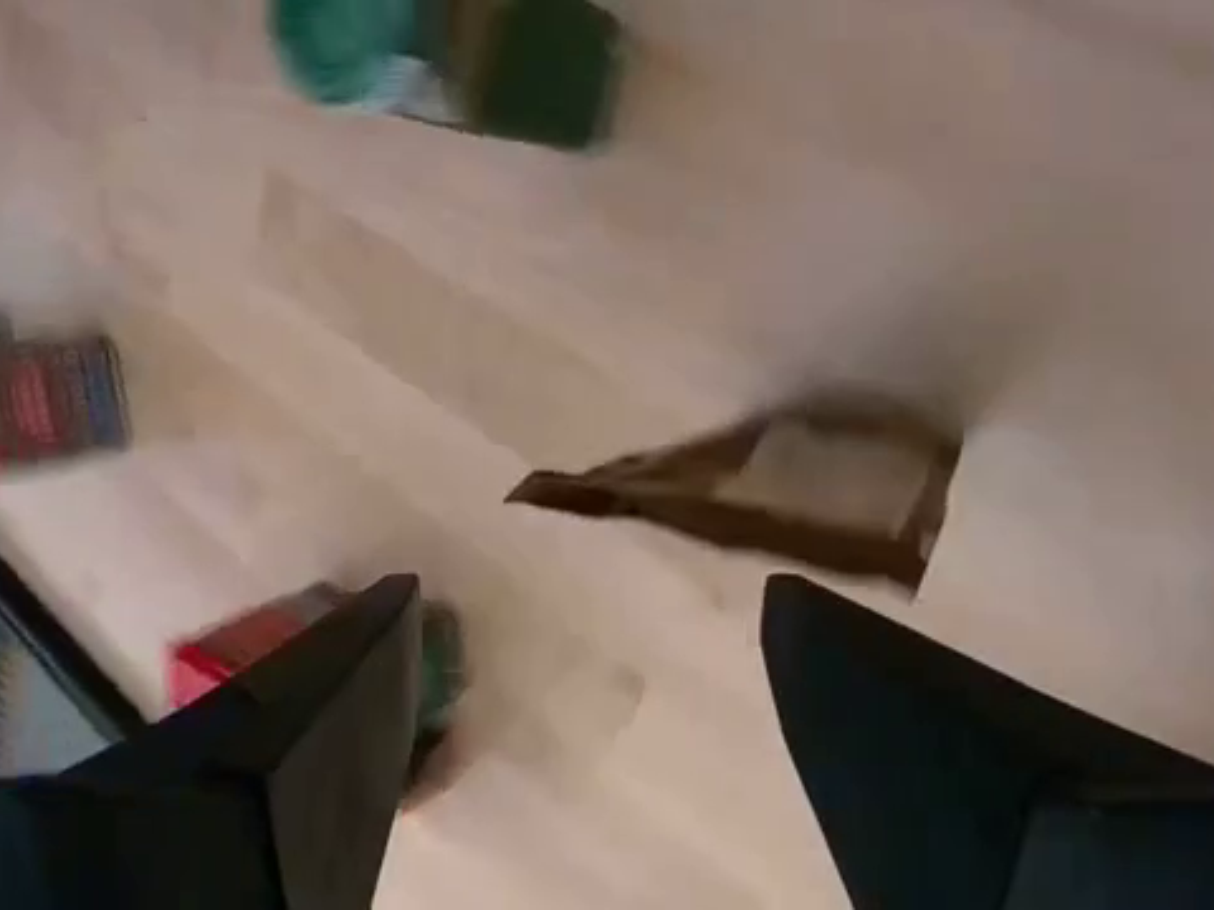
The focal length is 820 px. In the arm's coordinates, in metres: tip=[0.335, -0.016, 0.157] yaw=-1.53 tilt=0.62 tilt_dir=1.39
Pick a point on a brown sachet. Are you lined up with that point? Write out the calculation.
Brown sachet: pixel (813, 484)
Going straight down, the gripper lands at: (764, 504)
Gap right in the picture ≈ 0.002 m
Gap up in the picture ≈ -0.002 m
Picture right, in the arm's axes = (cos(yaw), sin(yaw)) = (cos(-1.53), sin(-1.53)) = (0.041, -0.999)
Picture up, in the arm's axes = (-sin(yaw), cos(yaw)) = (0.999, 0.041)
Move = gap right * picture right + gap up * picture up = 0.002 * (0.041, -0.999) + (-0.002) * (0.999, 0.041) = (-0.002, -0.002) m
New position = tip + move = (0.335, -0.016) + (-0.002, -0.002) = (0.333, -0.018) m
Distance to move = sqrt((-0.002)^2 + (-0.002)^2) = 0.003 m
Lined up (within 0.02 m)? 0.003 < 0.02, so yes
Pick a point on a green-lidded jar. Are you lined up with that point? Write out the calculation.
Green-lidded jar: pixel (499, 66)
Going straight down, the gripper lands at: (764, 504)
Gap right in the picture ≈ -0.085 m
Gap up in the picture ≈ 0.097 m
Picture right, in the arm's axes = (cos(yaw), sin(yaw)) = (cos(-1.53), sin(-1.53)) = (0.041, -0.999)
Picture up, in the arm's axes = (-sin(yaw), cos(yaw)) = (0.999, 0.041)
Move = gap right * picture right + gap up * picture up = -0.085 * (0.041, -0.999) + 0.097 * (0.999, 0.041) = (0.093, 0.089) m
New position = tip + move = (0.335, -0.016) + (0.093, 0.089) = (0.428, 0.073) m
Distance to move = sqrt(0.093^2 + 0.089^2) = 0.129 m
Lined up (within 0.02 m)? 0.129 >= 0.02, so no
